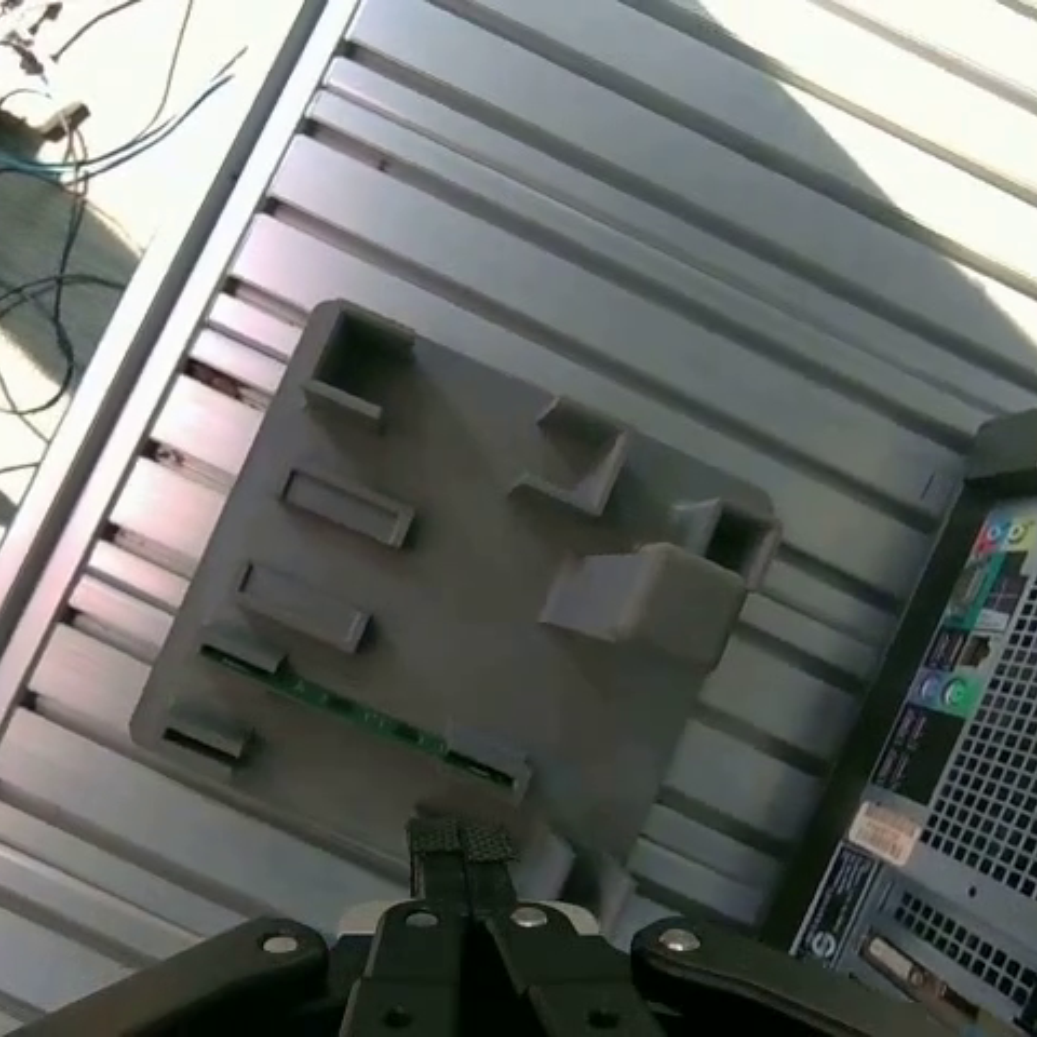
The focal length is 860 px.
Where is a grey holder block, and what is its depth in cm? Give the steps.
Location: (660, 595)
Edges: (632, 641), (660, 545)
Span in the image = √((660 - 632)² + (641 - 545)²) = 100 px
Physical span ≈ 2.7 cm
Distance from the camera = focal length · physical span / span in the image = 860 · 2.7 / 100 = 23.2 cm
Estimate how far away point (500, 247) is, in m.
0.376
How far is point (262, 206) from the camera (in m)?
0.376
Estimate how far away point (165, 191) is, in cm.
121.6
